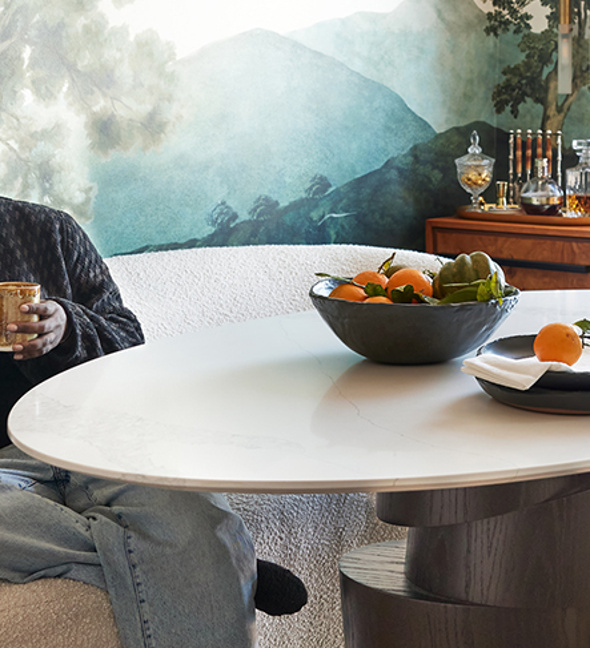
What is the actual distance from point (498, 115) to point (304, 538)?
2327mm

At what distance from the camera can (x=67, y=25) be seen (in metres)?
3.20

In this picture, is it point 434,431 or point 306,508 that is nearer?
point 434,431

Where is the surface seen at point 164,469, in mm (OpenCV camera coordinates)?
(-146, 164, 1502)

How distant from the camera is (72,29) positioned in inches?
126

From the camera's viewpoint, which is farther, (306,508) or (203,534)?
(306,508)

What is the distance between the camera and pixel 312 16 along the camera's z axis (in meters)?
3.81

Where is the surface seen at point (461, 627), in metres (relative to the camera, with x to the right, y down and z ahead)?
(0.23, 0.43, 1.83)

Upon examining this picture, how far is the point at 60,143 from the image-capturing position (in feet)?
10.6

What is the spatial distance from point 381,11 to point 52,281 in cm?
181

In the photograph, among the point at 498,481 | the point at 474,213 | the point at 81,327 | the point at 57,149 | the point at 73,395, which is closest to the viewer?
the point at 498,481

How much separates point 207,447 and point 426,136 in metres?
2.79

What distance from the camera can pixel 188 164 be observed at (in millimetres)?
3522

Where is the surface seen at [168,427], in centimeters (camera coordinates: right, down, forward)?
(-16, 13, 170)

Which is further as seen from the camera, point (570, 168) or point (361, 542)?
point (570, 168)

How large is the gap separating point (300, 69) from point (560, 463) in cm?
250

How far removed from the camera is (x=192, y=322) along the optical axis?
3.15 m

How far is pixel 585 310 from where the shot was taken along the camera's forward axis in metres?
2.44

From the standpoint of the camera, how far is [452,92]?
429 centimetres

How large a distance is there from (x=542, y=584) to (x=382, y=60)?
2.55 m

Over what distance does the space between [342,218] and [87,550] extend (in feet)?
6.54

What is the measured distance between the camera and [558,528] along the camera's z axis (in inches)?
70.0

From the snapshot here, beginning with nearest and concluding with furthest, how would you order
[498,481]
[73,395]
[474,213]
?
[498,481] < [73,395] < [474,213]
